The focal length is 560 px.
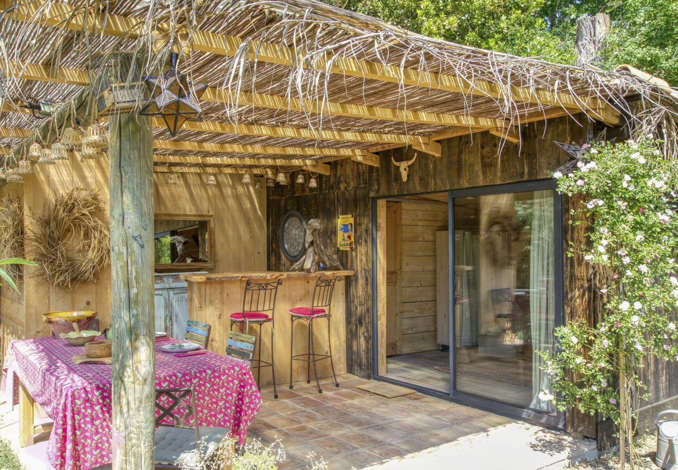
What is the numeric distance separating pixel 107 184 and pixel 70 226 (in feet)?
2.05

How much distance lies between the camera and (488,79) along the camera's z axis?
3.11m

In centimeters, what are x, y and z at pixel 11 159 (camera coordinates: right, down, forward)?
(-285, -66, 484)

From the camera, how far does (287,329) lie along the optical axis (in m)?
5.81

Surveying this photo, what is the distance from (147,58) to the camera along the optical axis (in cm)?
236

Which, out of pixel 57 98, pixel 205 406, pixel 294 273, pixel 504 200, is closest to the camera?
pixel 205 406

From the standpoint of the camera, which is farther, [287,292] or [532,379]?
[287,292]

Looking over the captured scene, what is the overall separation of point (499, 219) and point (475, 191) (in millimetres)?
309

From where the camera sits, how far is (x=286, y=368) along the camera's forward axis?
579 cm

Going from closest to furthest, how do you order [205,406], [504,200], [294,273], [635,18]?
[205,406]
[504,200]
[294,273]
[635,18]

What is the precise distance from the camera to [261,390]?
18.0 feet

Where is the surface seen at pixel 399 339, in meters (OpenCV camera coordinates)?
(0.77, 1.31, 7.00)

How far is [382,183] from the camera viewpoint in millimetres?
5668

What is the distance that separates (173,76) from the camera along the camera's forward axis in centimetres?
238

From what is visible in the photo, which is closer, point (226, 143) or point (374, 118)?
point (374, 118)

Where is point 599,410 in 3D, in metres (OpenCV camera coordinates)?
(1.66, 1.12, 3.54)

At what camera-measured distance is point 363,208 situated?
591 cm

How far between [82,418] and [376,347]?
11.4 ft

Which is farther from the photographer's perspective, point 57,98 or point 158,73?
point 57,98

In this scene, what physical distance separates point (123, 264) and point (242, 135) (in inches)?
88.6

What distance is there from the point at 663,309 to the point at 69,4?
4.23 meters

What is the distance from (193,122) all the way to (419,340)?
4.33 metres

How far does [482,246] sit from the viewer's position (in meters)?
4.80
